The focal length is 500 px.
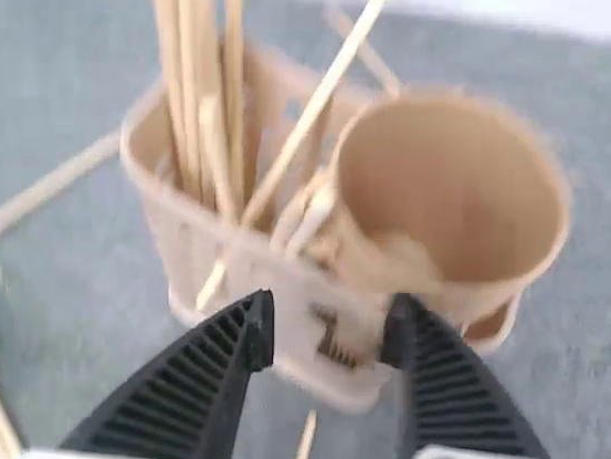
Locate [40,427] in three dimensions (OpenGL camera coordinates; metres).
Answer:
(-0.146, -0.109, -0.277)

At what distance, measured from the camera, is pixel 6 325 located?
29.9 centimetres

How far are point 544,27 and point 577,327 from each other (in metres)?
0.292

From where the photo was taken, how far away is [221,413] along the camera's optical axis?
3.73 inches

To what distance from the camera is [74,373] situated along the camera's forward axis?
291 mm

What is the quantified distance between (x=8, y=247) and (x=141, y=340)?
0.108m

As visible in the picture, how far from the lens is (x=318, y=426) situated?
0.962 feet

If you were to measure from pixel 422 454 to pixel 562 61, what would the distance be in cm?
47.5

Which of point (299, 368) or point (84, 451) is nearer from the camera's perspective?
point (84, 451)

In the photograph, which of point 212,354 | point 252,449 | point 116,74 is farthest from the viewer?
point 116,74

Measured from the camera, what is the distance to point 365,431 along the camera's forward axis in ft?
0.968

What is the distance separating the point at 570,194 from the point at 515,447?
1.183 ft

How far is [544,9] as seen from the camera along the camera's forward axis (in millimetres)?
461

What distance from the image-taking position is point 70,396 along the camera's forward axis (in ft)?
0.937

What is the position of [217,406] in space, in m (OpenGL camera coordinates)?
(-0.016, -0.033, -0.093)

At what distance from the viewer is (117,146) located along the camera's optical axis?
36.2 cm

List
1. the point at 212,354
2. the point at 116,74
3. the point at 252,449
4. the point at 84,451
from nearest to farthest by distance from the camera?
the point at 84,451
the point at 212,354
the point at 252,449
the point at 116,74

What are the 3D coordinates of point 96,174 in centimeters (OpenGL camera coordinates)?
(-14.6, 3.9, -34.9)

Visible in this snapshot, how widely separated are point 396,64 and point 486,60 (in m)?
0.085

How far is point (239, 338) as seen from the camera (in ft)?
0.374

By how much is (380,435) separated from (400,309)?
20.1 centimetres

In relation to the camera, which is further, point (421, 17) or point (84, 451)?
point (421, 17)
